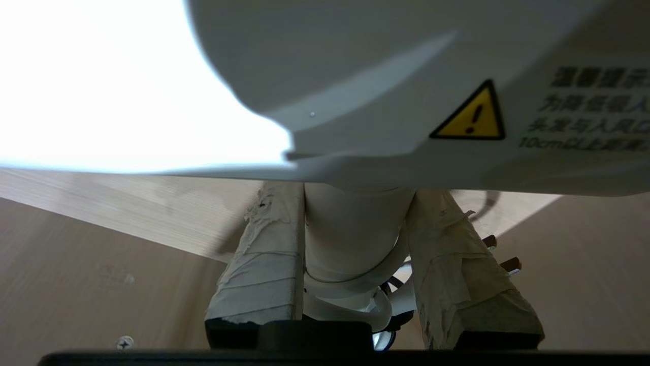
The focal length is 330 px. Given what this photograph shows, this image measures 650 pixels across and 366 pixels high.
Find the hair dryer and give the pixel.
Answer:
(380, 75)

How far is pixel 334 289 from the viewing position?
136 millimetres

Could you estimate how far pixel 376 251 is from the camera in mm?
122
